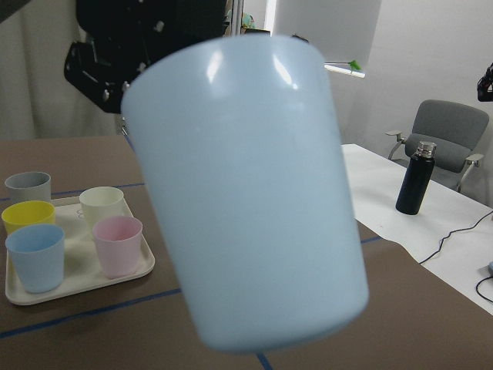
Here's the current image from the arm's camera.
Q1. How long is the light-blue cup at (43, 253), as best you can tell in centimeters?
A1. Approx. 10.1 cm

